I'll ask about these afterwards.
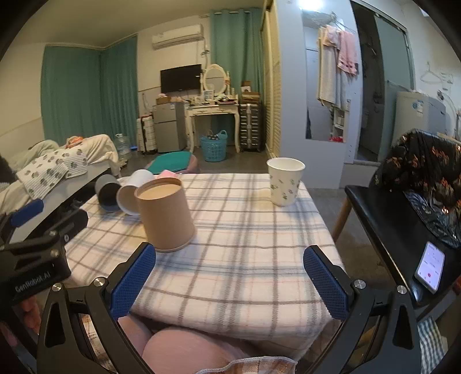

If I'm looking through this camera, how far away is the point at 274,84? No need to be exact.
approx. 1.6 meters

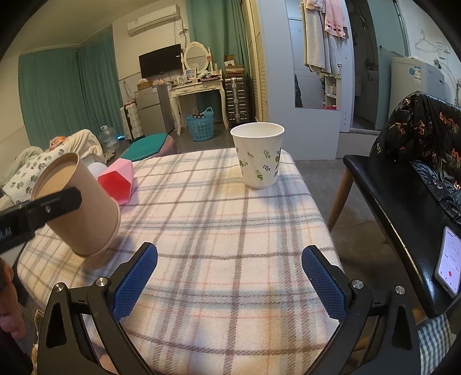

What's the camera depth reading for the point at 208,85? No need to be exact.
approx. 2.0 meters

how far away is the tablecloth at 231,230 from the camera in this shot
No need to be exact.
approx. 0.2 meters

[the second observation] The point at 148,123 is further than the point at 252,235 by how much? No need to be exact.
approx. 2.2 meters

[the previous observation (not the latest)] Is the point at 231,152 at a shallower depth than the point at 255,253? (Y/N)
N

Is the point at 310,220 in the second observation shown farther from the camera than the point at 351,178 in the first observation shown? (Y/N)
N

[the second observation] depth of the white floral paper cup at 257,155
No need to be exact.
approx. 0.2 meters

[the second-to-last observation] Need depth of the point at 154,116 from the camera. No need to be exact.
approx. 2.4 meters

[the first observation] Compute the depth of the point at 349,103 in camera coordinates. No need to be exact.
approx. 1.1 meters

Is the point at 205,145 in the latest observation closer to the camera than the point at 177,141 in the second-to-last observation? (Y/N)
Y

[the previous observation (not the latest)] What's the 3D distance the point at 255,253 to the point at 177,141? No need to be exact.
approx. 2.7 meters

